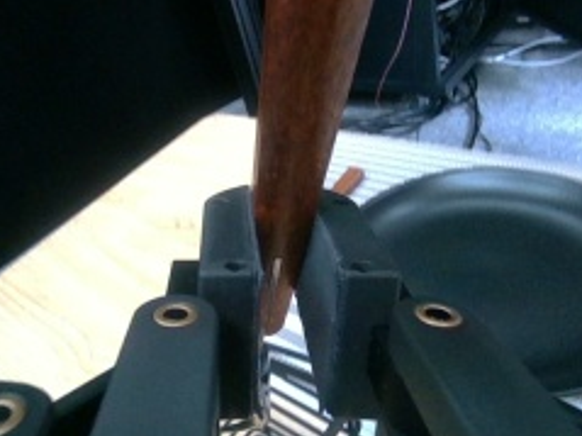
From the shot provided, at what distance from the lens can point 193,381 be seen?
5.8cm

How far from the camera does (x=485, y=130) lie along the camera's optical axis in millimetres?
1599

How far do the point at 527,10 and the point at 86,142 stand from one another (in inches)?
62.41

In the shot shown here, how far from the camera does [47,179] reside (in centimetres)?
122.4

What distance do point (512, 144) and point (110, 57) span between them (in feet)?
3.599

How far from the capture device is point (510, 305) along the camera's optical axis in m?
0.363

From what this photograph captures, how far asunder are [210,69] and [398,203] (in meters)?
1.260

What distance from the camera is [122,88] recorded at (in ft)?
4.382

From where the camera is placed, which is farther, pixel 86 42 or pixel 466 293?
pixel 86 42

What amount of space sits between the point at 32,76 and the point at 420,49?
106.6 cm

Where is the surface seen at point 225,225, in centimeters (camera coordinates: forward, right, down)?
(8.9, -1.1, 0.1)

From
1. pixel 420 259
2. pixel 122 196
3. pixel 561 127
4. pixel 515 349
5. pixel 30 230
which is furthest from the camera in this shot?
pixel 561 127

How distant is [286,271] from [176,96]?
1.473m

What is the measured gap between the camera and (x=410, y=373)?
2.65 inches

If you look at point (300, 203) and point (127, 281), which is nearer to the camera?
point (300, 203)

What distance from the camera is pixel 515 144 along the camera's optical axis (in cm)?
151.6

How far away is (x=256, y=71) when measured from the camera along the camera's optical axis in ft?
5.215

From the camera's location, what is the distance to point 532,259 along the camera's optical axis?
1.278 ft

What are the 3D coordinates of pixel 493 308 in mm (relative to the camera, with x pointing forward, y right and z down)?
(364, 130, 58)

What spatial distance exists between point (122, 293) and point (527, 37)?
1927 millimetres

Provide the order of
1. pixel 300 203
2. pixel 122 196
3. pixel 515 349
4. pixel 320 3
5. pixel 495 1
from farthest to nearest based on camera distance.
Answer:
1. pixel 495 1
2. pixel 122 196
3. pixel 515 349
4. pixel 300 203
5. pixel 320 3

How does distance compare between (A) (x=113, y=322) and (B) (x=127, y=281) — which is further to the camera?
(B) (x=127, y=281)

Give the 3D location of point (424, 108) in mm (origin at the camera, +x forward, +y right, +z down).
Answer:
(1727, 415, -347)
